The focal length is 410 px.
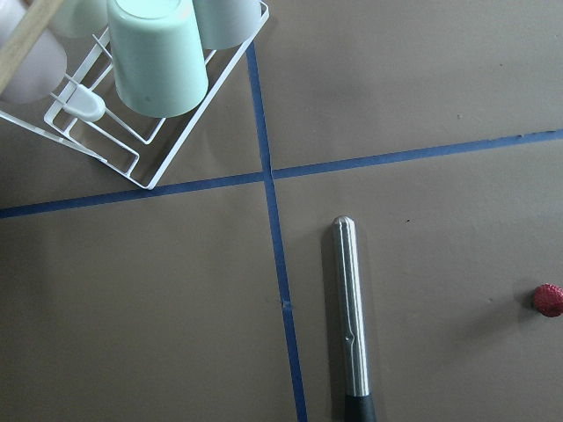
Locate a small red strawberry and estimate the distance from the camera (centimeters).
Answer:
(549, 301), 39.0 centimeters

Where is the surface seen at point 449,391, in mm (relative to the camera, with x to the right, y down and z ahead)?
(167, 178, 408)

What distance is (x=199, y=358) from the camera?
0.411 metres

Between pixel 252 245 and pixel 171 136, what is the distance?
13.9cm

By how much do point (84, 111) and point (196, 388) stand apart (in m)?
0.284

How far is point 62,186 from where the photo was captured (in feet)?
1.380

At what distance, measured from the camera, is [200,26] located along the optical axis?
32.0 cm

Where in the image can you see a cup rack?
[132,115]

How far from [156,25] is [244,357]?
30.7 cm

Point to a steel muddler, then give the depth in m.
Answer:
(352,317), 0.396 m

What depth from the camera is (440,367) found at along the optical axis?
1.344 ft

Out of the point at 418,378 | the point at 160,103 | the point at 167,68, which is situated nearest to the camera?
the point at 167,68

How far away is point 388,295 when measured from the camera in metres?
0.414

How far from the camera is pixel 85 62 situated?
0.421 m

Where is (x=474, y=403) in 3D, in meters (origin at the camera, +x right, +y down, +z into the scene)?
(0.193, 0.190, 0.408)

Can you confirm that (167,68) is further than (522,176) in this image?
No

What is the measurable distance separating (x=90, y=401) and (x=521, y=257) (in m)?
0.459

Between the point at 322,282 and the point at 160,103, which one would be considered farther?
the point at 322,282

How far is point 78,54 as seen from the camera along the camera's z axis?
42.8 cm

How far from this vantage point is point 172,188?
42.1 cm
